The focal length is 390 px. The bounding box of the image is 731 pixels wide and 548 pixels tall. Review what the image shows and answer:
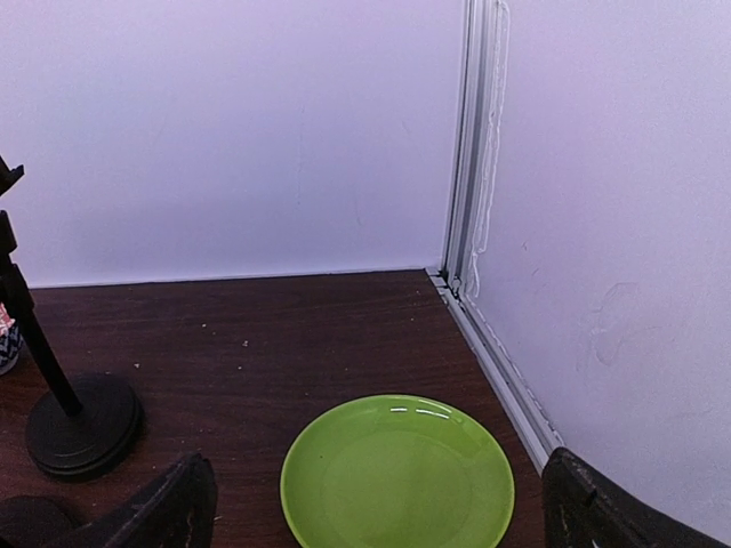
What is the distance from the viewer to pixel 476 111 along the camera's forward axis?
43.1 cm

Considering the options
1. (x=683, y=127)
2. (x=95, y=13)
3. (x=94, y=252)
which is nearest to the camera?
(x=683, y=127)

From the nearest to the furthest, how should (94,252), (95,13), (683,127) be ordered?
1. (683,127)
2. (95,13)
3. (94,252)

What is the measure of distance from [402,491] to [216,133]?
1.366 ft

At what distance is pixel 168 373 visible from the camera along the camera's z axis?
0.32 meters

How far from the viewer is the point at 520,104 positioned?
368mm

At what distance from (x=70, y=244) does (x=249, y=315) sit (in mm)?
312

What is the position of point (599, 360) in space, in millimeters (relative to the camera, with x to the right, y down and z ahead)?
(185, 72, 272)

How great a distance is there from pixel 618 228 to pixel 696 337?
0.338ft

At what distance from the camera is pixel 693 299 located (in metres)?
0.18

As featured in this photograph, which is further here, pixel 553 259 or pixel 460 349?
pixel 460 349

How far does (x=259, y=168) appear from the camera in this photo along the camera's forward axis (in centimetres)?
44.6

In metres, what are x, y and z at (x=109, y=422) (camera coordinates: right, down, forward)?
(-0.202, 0.117, 0.236)

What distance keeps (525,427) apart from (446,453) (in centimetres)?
8.5

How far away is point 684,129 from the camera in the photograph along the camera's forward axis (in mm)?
175

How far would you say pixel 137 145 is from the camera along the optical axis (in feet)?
1.32

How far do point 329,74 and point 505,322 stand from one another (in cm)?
35.3

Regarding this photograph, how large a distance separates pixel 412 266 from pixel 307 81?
11.19 inches

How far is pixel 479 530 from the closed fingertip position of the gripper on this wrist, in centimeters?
16.0

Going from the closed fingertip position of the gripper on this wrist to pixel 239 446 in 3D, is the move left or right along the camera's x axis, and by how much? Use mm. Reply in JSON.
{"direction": "left", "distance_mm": 99}

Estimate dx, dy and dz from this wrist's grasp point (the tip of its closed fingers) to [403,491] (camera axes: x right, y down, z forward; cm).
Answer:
(2.0, 9.1, 13.5)

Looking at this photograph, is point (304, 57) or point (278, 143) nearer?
point (304, 57)

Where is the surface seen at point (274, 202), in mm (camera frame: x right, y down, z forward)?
(-120, -85, 468)

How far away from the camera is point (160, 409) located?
0.911ft

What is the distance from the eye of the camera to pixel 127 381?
0.30 m

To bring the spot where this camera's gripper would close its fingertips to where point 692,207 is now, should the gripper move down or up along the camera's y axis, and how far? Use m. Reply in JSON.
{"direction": "up", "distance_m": 0.094}

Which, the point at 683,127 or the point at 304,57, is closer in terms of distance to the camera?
the point at 683,127
